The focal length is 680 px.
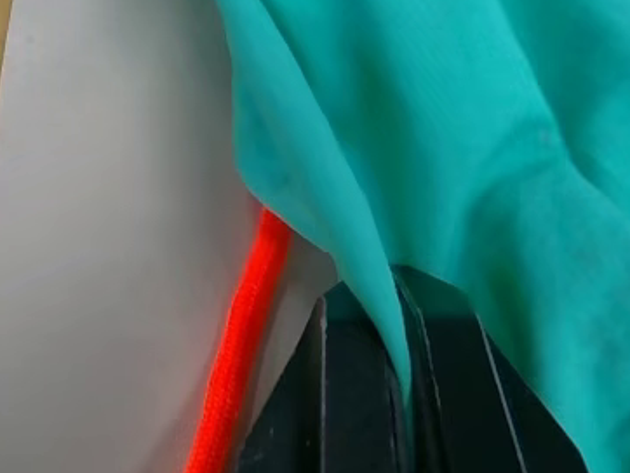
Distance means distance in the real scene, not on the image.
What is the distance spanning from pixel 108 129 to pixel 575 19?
3.07 inches

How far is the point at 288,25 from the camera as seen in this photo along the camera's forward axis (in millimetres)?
93

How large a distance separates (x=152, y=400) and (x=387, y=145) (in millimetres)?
51

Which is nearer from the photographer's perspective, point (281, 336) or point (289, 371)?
point (289, 371)

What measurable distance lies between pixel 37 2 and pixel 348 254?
8.2 cm

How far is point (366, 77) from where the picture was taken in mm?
92

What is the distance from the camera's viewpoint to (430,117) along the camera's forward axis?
0.092 meters

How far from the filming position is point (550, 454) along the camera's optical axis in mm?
62

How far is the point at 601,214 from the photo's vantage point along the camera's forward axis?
9.4 centimetres

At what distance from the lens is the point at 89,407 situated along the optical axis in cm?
10.3

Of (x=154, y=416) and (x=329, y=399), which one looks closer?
(x=329, y=399)

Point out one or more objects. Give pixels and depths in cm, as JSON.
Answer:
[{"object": "neon orange drawstring", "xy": [230, 383], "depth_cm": 9.8}]

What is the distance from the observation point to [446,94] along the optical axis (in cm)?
9.2

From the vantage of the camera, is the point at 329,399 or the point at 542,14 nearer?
the point at 329,399

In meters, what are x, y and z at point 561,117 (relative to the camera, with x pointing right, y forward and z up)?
(0.038, 0.102, 0.018)

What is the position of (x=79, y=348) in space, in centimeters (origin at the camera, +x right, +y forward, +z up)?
(-3.6, 10.6, -1.7)

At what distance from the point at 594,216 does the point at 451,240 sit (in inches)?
0.82

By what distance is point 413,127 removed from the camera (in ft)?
0.300
